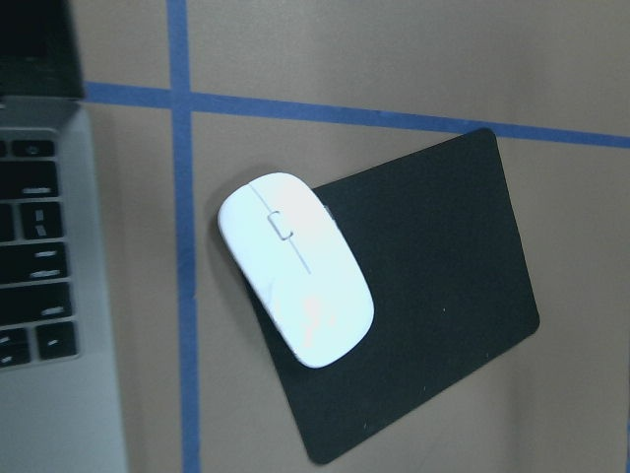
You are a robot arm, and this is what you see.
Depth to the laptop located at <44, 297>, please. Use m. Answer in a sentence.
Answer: The laptop located at <44, 297> sits 0.210 meters from the camera.
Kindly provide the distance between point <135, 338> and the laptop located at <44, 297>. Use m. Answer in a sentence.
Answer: Measured point to point, point <135, 338> and the laptop located at <44, 297> are 0.047 meters apart.
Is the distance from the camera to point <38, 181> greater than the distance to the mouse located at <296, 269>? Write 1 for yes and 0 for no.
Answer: 0
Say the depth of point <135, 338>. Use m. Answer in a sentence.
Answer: Along the camera's viewing axis, point <135, 338> is 0.235 meters out.
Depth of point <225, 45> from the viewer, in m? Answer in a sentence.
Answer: Point <225, 45> appears at a camera distance of 0.247 meters.
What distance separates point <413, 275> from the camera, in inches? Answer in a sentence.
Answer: From the viewpoint of this photo, point <413, 275> is 12.0 inches away.
